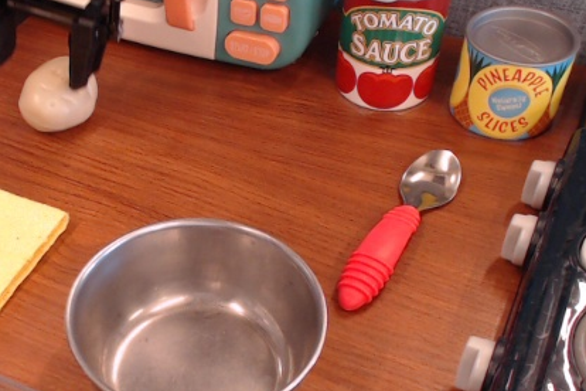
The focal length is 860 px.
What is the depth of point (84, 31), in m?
0.503
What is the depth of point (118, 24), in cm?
50.7
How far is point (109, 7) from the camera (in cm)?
50.1
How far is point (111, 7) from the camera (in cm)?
50.0
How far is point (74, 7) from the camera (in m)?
0.515
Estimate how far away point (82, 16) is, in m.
0.502
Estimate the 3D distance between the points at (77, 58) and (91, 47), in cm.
1.4
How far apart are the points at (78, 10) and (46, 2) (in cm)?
2.1
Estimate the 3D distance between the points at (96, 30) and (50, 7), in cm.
3.3
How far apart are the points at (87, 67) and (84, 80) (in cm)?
1.0
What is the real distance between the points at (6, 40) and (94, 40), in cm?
7.3
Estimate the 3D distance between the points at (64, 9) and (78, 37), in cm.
2.1
